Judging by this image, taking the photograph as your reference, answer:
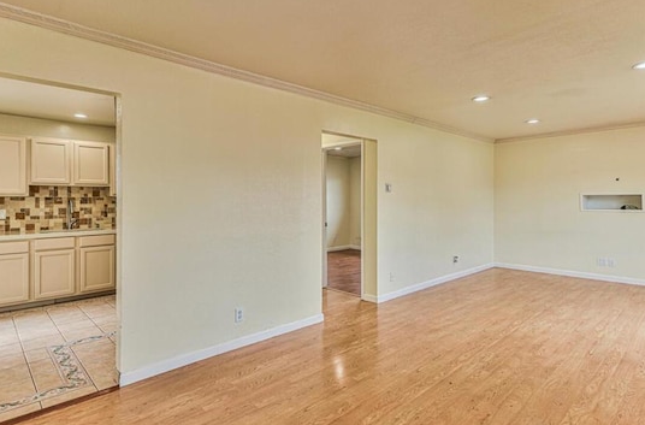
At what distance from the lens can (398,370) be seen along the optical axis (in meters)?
3.03

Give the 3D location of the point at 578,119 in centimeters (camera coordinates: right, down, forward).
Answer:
(371, -135, 535)

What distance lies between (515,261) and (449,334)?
156 inches

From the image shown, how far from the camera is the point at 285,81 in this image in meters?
3.54

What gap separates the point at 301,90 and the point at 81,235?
3463 millimetres

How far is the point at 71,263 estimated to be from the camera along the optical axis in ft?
15.6

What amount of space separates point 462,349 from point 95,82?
368 cm

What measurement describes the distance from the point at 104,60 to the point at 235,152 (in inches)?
46.8

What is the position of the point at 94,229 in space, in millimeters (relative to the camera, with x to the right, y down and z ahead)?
(-3302, 237, 5363)

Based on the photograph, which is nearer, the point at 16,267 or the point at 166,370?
the point at 166,370

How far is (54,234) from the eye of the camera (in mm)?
4641

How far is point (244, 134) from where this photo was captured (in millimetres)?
3382

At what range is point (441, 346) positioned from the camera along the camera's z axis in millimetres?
3505

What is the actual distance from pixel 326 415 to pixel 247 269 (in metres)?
1.49

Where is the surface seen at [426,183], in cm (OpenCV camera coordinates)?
(156, -44, 556)

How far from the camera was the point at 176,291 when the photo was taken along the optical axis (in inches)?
118

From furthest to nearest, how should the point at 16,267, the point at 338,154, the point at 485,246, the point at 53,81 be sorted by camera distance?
the point at 338,154 → the point at 485,246 → the point at 16,267 → the point at 53,81

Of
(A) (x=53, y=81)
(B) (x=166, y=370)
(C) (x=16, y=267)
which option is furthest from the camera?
(C) (x=16, y=267)

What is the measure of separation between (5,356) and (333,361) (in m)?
2.80

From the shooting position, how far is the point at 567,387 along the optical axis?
2.76m

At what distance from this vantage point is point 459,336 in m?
3.75

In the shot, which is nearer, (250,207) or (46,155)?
(250,207)

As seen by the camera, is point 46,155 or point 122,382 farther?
point 46,155
